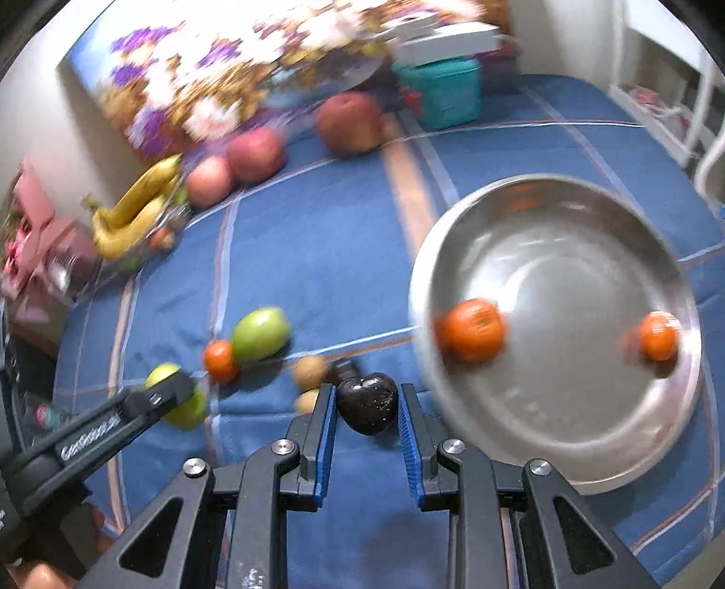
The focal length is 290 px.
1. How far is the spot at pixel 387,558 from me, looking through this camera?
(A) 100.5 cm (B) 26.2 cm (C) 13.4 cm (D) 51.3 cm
(C)
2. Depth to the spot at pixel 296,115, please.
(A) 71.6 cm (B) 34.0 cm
(B)
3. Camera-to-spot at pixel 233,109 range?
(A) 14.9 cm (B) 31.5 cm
(B)
